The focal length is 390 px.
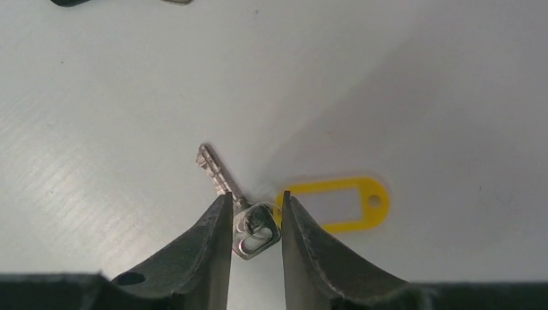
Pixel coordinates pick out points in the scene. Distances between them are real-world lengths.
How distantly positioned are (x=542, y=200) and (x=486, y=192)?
24 millimetres

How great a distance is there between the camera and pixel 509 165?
167 millimetres

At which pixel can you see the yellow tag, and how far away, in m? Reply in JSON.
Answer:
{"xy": [336, 204], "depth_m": 0.169}

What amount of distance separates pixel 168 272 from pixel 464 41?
0.155 meters

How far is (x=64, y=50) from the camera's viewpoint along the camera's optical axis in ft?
0.560

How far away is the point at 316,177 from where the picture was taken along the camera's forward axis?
0.169 metres

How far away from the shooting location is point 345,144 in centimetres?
16.9

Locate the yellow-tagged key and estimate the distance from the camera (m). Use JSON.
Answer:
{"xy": [224, 180], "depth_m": 0.169}

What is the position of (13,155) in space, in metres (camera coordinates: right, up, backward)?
(-0.119, 0.000, -0.172)

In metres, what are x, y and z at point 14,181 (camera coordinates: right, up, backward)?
(-0.119, -0.012, -0.172)

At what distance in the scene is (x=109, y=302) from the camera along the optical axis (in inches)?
1.36

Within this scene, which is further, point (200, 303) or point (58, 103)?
point (58, 103)

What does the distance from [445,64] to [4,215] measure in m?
0.209

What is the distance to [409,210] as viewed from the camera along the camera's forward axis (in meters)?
0.168

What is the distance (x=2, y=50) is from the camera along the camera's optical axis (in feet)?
0.562

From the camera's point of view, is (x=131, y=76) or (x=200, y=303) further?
(x=131, y=76)

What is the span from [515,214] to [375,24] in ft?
0.332

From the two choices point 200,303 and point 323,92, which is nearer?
point 200,303

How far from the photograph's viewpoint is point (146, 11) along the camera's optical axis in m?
0.170
